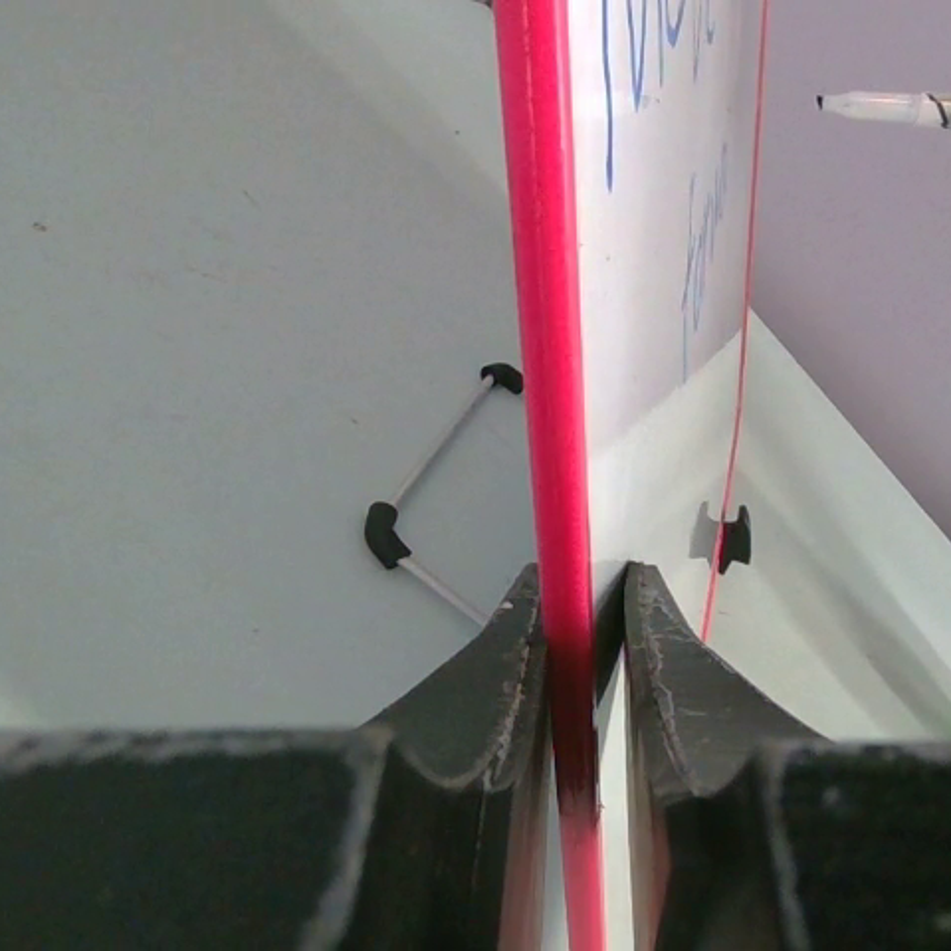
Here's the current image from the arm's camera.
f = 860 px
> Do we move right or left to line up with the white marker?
right
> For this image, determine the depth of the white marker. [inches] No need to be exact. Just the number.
10
